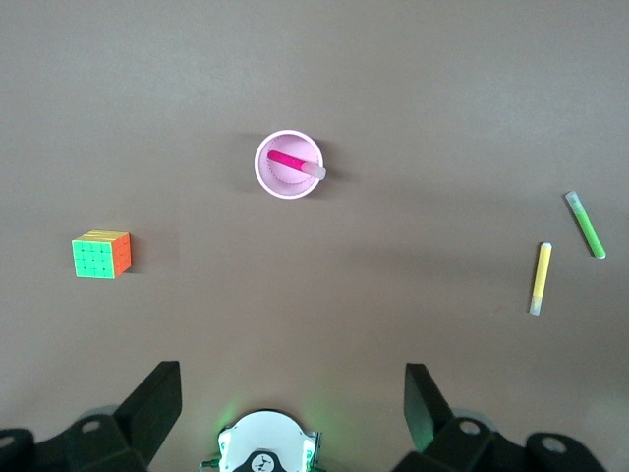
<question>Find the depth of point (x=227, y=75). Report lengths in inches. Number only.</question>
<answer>22.0</answer>
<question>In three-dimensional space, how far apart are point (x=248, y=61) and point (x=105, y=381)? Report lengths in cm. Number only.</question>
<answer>62.2</answer>
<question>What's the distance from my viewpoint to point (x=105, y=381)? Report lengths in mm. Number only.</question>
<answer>707</answer>
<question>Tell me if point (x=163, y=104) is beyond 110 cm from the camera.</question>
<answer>no</answer>
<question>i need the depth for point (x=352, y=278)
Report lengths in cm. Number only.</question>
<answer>65.6</answer>
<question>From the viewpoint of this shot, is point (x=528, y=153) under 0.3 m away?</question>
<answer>no</answer>
